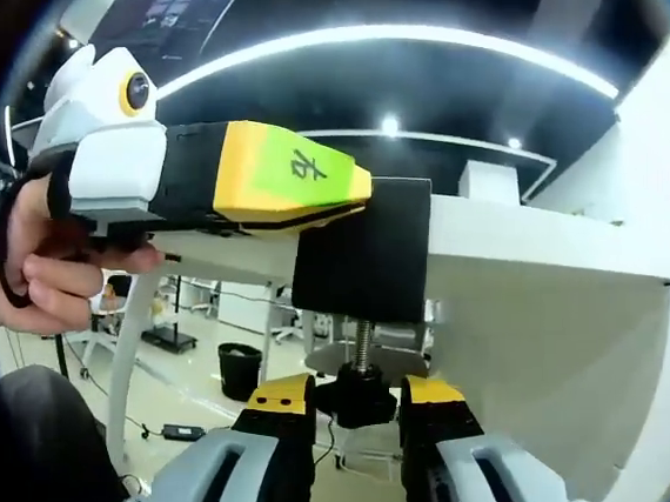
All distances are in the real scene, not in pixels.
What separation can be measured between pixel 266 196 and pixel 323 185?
0.018 meters

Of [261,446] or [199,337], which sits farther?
[199,337]

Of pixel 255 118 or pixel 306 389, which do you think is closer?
pixel 306 389

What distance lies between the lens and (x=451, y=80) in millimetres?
1898

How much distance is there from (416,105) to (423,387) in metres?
2.997

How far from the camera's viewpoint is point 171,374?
3.713 feet

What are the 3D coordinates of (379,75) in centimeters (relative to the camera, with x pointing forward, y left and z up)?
(209.1, -40.2, 183.0)

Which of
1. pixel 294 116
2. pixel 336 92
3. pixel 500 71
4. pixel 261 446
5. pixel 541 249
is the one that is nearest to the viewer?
pixel 261 446

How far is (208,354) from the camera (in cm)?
164.5

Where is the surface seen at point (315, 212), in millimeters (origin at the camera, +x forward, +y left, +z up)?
(80, 6, 13)

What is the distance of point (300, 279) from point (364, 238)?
0.029m

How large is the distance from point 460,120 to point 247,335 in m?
3.458

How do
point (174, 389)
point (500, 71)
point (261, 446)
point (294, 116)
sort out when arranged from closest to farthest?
point (261, 446) → point (174, 389) → point (500, 71) → point (294, 116)

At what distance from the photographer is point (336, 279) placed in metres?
0.090

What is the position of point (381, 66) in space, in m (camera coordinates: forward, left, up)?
(1.957, -0.404, 1.857)

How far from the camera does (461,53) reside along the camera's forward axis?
1538 mm

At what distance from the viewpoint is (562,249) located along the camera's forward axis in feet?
0.234

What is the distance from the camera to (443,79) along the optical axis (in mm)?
1916

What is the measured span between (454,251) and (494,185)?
3.427m

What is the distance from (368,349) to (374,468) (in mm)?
963

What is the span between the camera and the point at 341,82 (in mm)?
2275

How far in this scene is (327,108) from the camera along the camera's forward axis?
2.694 metres
